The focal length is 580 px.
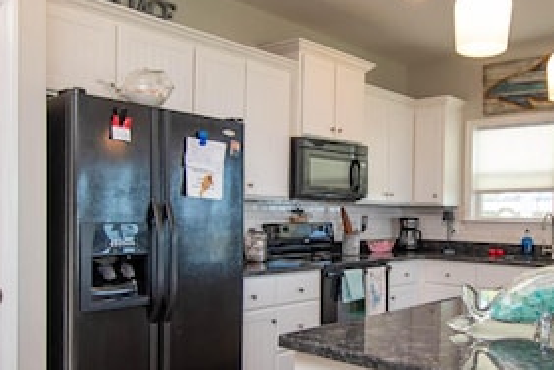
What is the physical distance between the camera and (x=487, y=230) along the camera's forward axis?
501cm

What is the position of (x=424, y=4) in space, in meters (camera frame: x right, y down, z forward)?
(1.05, -1.25, 4.04)

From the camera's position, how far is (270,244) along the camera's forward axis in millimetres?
4210

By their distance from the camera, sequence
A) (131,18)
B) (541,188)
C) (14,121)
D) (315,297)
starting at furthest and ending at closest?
(541,188), (315,297), (131,18), (14,121)

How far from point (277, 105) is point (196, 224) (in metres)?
1.33

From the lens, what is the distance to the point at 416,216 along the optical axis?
5.52 meters

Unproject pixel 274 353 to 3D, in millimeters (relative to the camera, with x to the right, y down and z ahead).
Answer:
(-3, 1036, 3500)

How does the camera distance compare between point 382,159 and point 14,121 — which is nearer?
point 14,121

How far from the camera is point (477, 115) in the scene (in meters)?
5.12

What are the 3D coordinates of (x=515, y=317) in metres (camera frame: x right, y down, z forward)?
(0.74, 0.41, 1.68)

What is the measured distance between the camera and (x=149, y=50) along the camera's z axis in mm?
3272

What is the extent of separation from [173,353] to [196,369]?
0.17m

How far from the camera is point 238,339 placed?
10.2 feet

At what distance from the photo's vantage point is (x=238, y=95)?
3.71 meters

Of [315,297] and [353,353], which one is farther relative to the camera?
[315,297]

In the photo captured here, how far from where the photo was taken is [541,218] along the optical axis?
4.66 m

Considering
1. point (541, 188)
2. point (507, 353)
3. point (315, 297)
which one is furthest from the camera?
point (541, 188)

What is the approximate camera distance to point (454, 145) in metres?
5.11

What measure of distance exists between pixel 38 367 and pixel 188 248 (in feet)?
2.69

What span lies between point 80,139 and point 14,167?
268 millimetres

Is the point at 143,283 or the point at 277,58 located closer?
the point at 143,283

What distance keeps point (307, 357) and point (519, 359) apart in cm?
60

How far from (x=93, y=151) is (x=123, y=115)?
8.4 inches
